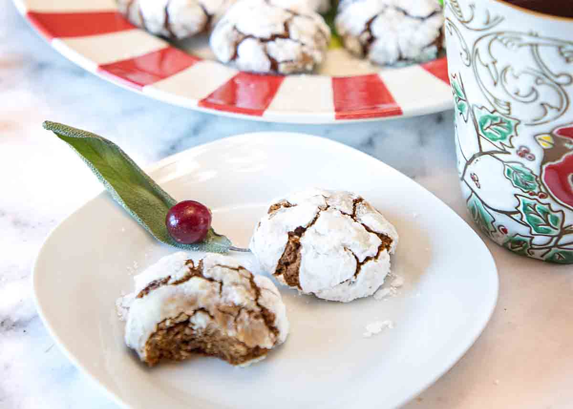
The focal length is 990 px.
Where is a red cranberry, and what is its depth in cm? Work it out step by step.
Position in the image: (188, 222)
Opposite edges: (167, 228), (210, 214)
Size in pixels = sqrt((210 - 167)^2 + (228 - 214)^2) = 45 px
Actual size ≈ 1.4 cm
Distance = focal length * actual size / size in pixels = 990 * 1.4 / 45 = 30.8 cm
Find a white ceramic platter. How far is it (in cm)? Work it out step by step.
Position in the image: (315, 325)
Opposite edges: (33, 283), (493, 290)
Size in pixels = sqrt((493 - 33)^2 + (290 - 283)^2) = 460 px
Actual size ≈ 14.0 cm
Distance = focal length * actual size / size in pixels = 990 * 14.0 / 460 = 30.1 cm
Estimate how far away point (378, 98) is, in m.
0.382
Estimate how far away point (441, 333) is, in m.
0.289
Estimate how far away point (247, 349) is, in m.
0.281
